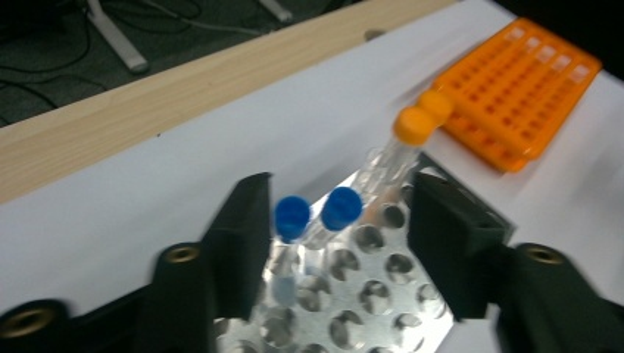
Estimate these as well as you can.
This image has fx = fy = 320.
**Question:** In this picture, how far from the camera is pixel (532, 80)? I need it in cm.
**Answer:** 36.4 centimeters

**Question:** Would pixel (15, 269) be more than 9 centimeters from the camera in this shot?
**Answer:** yes

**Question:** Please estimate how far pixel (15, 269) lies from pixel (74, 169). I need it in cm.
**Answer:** 9.8 centimeters

